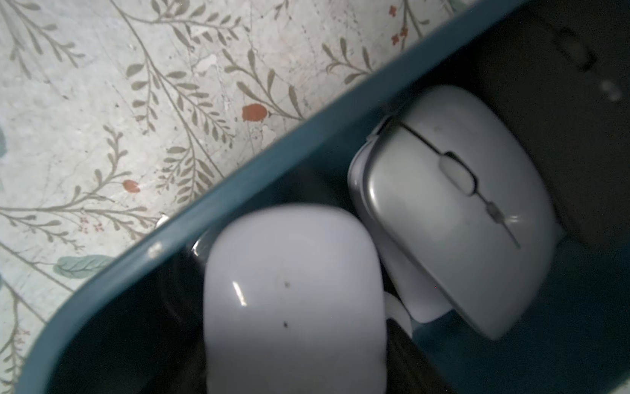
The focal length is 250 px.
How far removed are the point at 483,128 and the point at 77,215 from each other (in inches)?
6.23

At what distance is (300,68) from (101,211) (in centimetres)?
10.3

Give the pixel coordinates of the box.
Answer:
[304, 137]

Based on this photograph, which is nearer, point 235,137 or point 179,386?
point 179,386

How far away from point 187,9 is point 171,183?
6.5 cm

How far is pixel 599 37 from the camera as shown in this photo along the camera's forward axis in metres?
0.086

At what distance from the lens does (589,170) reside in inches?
3.85

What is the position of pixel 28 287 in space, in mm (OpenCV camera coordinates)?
(-126, 37, 106)

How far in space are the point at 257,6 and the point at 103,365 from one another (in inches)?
5.01

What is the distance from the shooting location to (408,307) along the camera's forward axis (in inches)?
5.43

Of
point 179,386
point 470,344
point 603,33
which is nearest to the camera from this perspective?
point 179,386

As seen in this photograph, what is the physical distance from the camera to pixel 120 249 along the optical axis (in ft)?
0.365

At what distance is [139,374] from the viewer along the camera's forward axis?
91mm

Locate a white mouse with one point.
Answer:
(291, 298)

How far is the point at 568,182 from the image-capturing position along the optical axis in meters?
0.099

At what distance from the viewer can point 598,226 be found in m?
0.111

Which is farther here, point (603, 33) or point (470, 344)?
point (470, 344)

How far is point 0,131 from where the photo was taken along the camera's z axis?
0.088 metres

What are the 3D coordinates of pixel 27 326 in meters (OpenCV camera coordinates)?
(-0.131, 0.055, 0.110)
